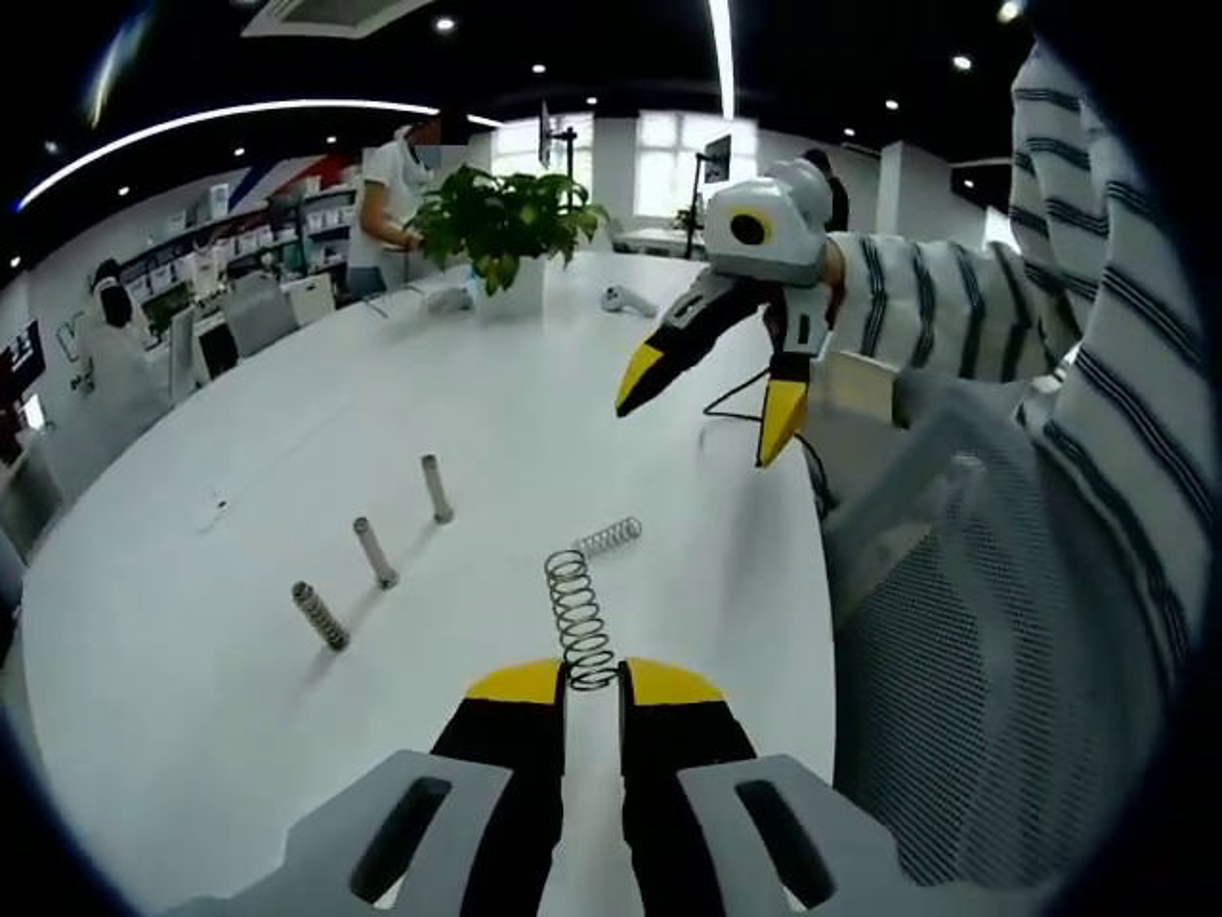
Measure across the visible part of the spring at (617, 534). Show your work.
Real size ≈ 5.1 cm
Endpoints: (578, 552), (640, 525)
Apparent size = √((640 − 578)² + (552 − 525)²) = 68 px
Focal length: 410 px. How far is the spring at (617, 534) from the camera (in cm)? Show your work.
Depth = focal length × real size ÷ apparent size = 410 × 5.1 ÷ 68 = 30.8 cm
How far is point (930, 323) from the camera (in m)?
0.229
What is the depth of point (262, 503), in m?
0.312
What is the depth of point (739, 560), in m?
0.286
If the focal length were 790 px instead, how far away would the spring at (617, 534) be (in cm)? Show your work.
Depth = focal length × real size ÷ apparent size = 790 × 5.1 ÷ 68 = 59.2 cm
